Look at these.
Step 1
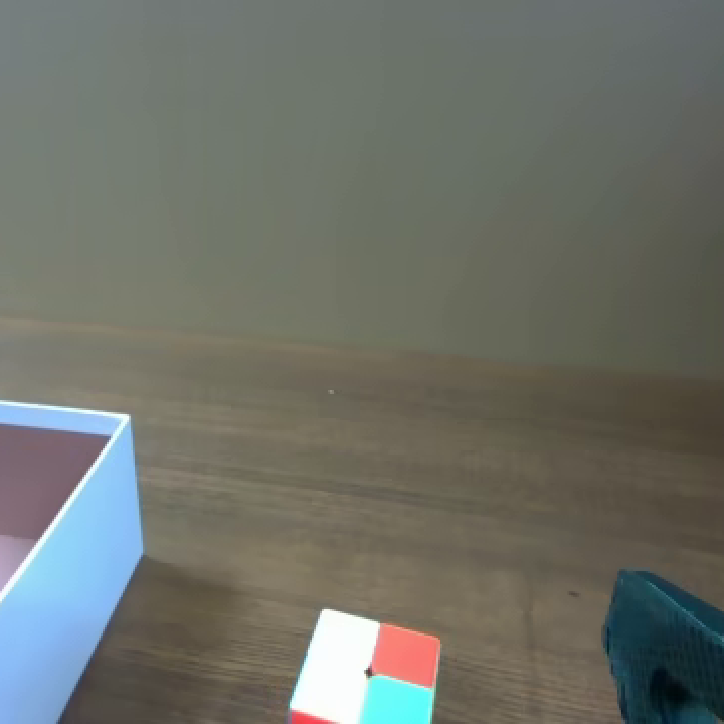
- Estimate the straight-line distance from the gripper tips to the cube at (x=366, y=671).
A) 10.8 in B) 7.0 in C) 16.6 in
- B)
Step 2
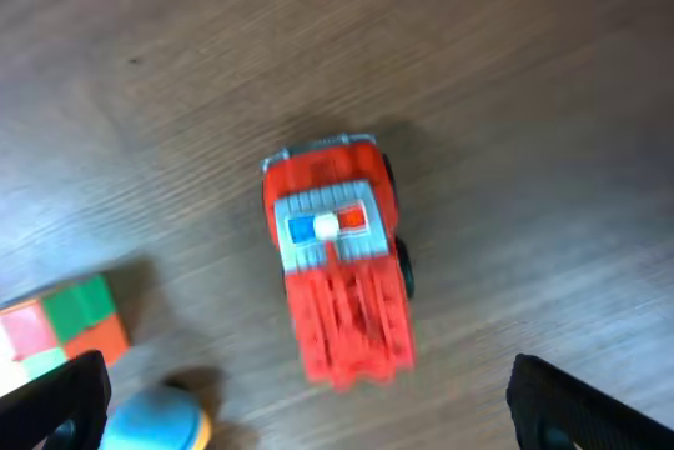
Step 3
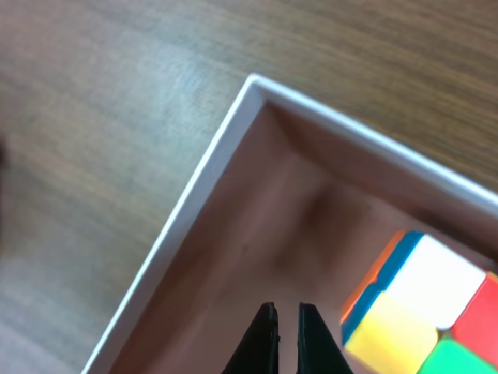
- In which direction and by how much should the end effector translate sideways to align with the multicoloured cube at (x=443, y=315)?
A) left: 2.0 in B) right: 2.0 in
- B)
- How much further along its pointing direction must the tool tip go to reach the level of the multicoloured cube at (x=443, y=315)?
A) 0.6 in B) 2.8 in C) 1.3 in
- A)
